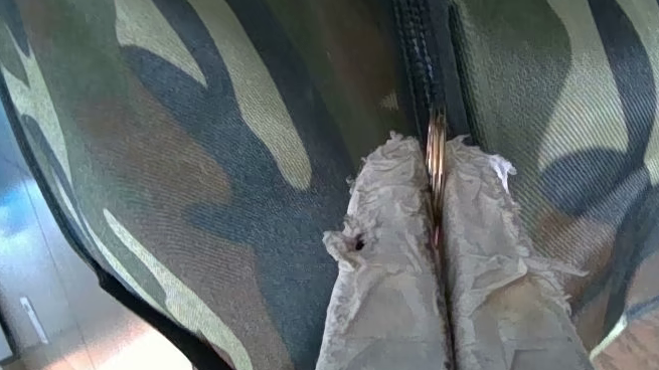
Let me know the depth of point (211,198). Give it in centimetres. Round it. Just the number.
23
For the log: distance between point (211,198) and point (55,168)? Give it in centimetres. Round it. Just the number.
14
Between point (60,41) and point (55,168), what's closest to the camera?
point (60,41)
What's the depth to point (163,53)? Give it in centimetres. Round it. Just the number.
22
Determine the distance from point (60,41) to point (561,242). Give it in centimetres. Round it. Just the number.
21
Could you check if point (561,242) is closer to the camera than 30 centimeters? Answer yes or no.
yes
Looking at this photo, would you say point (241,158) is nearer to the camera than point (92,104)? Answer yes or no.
yes
